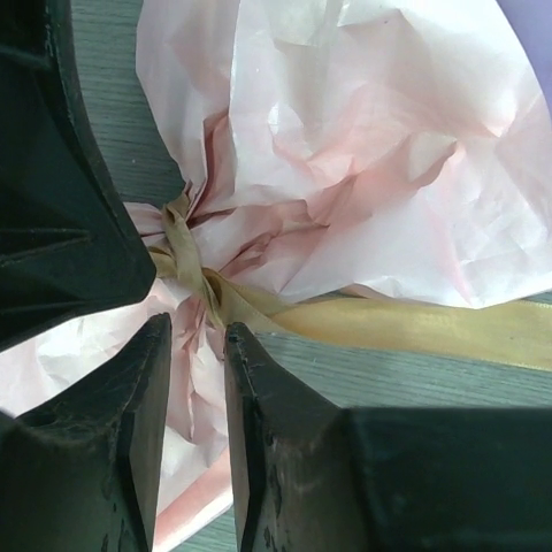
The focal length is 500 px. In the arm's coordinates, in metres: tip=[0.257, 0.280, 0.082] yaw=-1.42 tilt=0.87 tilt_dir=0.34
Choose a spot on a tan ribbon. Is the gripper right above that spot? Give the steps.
Tan ribbon: at (538, 336)
Spot straight below the gripper: (206, 327)
Error right in the picture ≈ 0.120 m
Error up in the picture ≈ -0.007 m
Picture right, in the arm's axes = (cos(yaw), sin(yaw)) = (cos(-1.42), sin(-1.42)) = (0.150, -0.989)
Picture up, in the arm's axes = (-sin(yaw), cos(yaw)) = (0.989, 0.150)
Move = error right × picture right + error up × picture up = 0.120 × (0.150, -0.989) + (-0.007) × (0.989, 0.150) = (0.011, -0.120) m
Goal = tip + move = (0.257, 0.280) + (0.011, -0.120) = (0.268, 0.160) m
Length of the move = √(0.011² + (-0.120)²) = 0.121 m
Lined up (within 0.02 m)? 0.121 ≥ 0.02, so no
